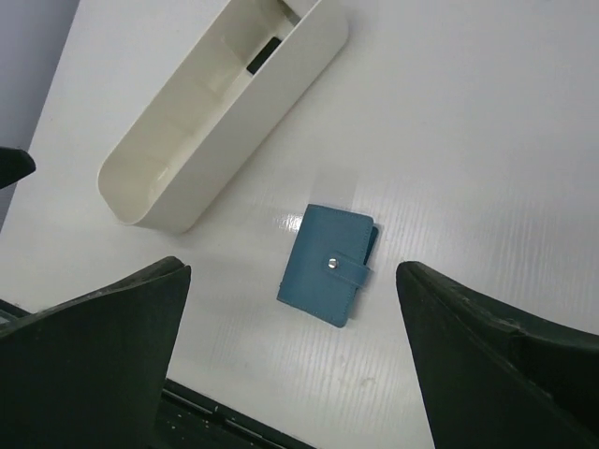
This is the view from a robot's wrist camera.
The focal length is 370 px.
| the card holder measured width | 78 millimetres |
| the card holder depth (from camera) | 349 millimetres |
